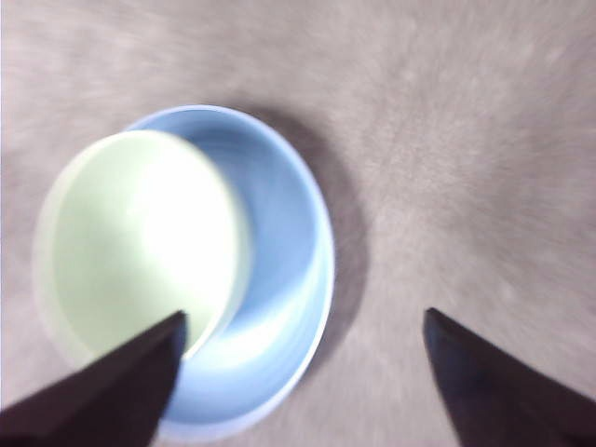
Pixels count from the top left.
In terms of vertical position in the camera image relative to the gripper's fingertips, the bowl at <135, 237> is further up.
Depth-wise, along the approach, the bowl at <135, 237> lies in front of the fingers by 13.9 centimetres.
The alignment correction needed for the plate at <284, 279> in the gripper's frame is 1.3 centimetres to the left and 4.4 centimetres down.
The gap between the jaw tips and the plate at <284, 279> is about 11.5 centimetres.
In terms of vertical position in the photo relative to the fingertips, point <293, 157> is further up.
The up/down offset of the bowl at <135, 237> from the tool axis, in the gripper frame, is 3.3 centimetres down.
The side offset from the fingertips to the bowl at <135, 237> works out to 10.8 centimetres to the left.
